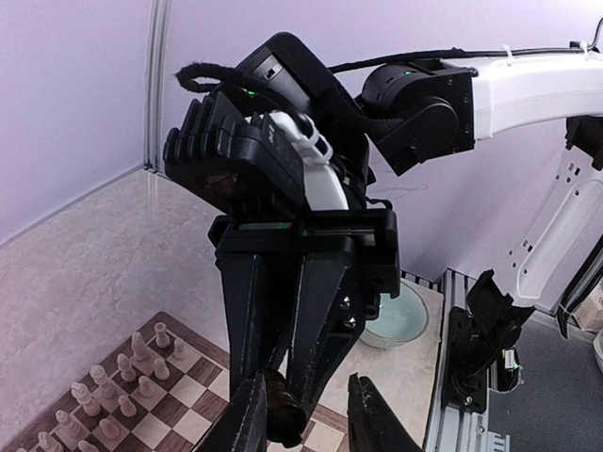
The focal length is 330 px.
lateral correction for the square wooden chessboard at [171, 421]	Left.
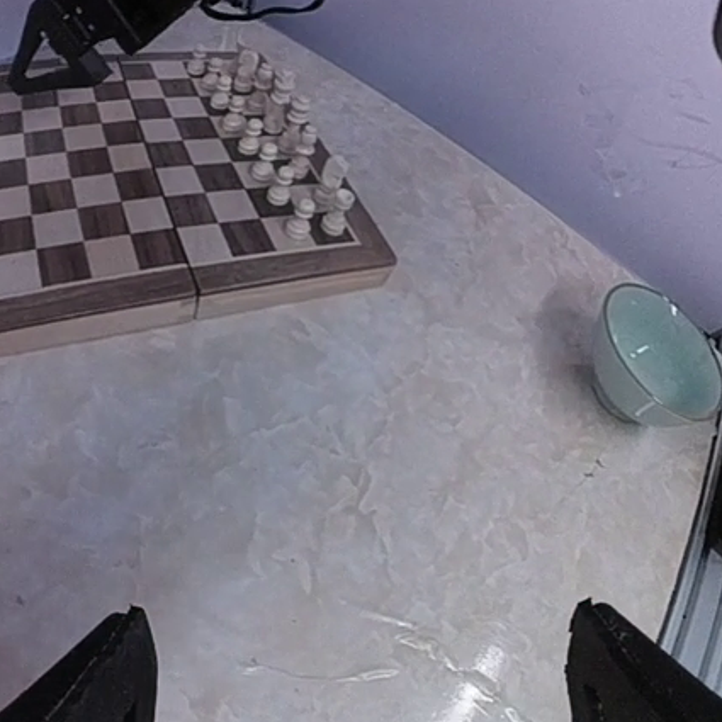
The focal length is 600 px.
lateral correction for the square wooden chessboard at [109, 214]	Left.
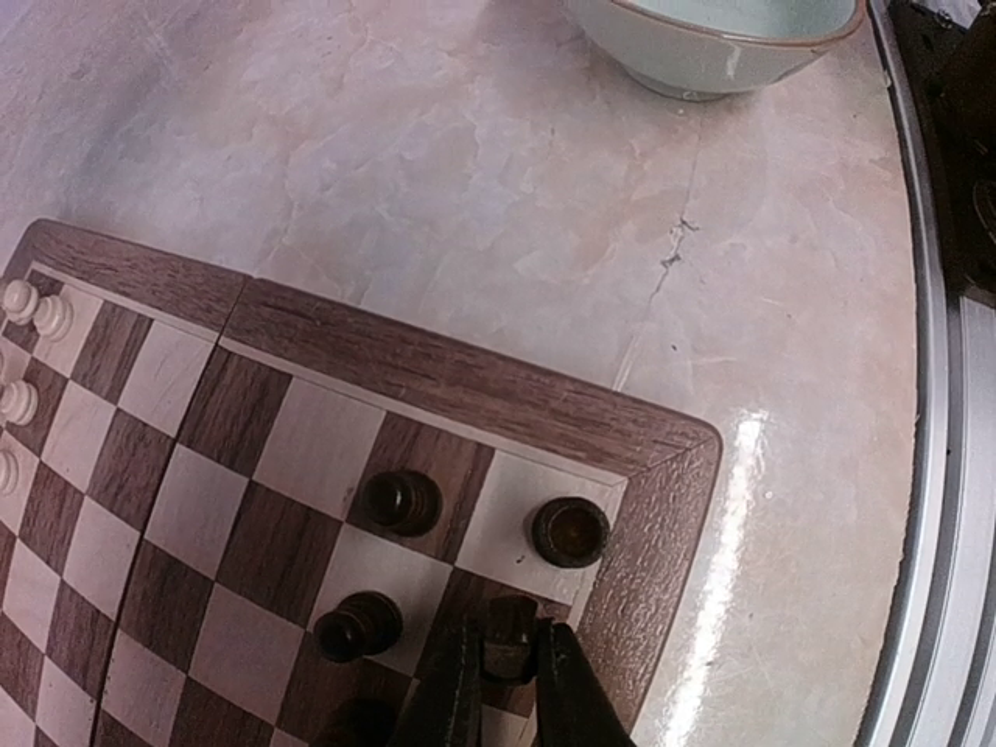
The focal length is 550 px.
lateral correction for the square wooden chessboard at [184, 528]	Left.
